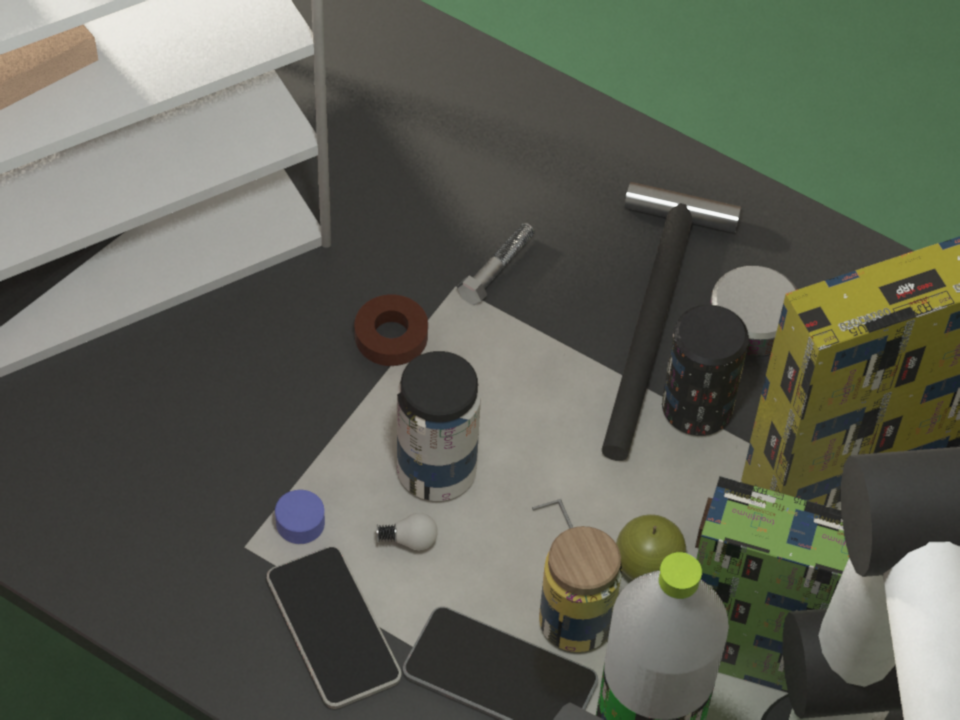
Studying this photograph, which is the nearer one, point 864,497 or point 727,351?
point 864,497

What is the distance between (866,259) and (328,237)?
1.707 ft

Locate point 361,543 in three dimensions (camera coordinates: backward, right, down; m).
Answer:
(-2.049, -0.105, 0.162)

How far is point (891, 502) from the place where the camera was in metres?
1.522

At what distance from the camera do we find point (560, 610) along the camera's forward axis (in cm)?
193.9

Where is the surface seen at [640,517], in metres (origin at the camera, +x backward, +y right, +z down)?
(-2.017, 0.140, 0.137)

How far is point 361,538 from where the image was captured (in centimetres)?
205.2

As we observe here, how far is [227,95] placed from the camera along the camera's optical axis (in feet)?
7.025

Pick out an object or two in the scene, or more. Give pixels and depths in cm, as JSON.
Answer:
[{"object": "can", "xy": [704, 369], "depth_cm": 203.2}, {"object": "bulb", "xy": [411, 531], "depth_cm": 202.4}]

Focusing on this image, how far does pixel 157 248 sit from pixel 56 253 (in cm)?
18.1

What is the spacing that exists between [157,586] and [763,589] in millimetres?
533

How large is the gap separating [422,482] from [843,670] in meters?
0.465

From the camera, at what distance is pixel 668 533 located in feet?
6.566

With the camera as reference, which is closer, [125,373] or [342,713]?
[342,713]

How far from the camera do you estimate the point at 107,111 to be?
6.391ft

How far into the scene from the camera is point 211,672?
6.476 feet

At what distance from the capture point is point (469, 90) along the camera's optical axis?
2353 mm

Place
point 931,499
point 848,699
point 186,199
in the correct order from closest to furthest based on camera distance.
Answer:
point 931,499
point 848,699
point 186,199
